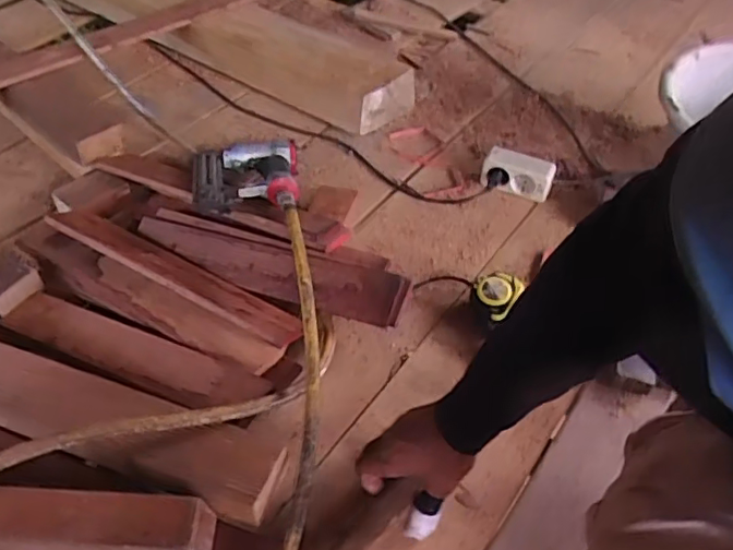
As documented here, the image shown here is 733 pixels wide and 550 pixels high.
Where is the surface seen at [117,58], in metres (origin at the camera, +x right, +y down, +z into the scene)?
(-0.484, -0.421, 1.228)

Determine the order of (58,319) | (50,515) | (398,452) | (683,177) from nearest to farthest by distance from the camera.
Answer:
1. (683,177)
2. (50,515)
3. (398,452)
4. (58,319)

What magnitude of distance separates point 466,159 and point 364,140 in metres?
0.180

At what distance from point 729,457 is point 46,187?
100.7cm

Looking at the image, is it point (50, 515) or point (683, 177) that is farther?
point (50, 515)

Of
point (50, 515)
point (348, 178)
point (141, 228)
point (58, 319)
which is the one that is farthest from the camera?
point (348, 178)

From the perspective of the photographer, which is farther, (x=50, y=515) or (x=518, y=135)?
(x=518, y=135)

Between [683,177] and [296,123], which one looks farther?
[296,123]

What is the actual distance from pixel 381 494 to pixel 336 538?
2.42 inches

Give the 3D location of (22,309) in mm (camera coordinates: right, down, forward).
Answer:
(-450, 45, 826)

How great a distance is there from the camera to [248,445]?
0.617m

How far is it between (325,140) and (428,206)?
245mm

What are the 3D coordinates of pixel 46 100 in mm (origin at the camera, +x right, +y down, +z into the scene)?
(-554, -301, 1095)

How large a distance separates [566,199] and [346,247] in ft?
1.319

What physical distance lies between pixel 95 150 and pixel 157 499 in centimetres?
66.9

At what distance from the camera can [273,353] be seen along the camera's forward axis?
2.411 ft

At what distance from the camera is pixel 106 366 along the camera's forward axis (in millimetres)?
727

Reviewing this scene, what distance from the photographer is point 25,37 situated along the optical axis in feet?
4.385

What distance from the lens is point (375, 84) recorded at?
3.594 ft

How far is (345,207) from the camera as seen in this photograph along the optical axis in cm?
97.3

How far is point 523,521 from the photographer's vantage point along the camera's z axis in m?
0.656

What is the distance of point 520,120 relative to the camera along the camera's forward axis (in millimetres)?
1188

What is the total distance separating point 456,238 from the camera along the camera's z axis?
956 millimetres
